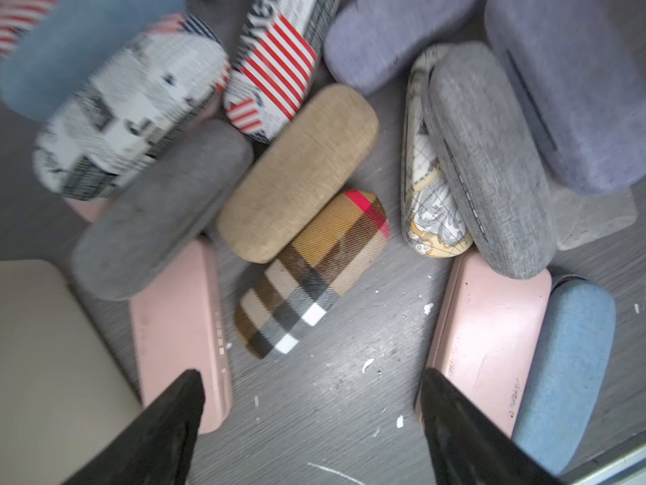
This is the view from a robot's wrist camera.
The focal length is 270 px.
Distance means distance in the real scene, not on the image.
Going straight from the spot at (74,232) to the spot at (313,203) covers 23.2cm.
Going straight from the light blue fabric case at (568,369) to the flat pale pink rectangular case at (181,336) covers 32.3cm.
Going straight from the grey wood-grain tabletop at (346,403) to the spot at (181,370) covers 15.4cm.
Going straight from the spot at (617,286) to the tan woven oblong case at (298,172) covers 30.8cm.
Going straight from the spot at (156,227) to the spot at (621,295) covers 40.5cm.
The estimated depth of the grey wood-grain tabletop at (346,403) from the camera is 26.6cm.
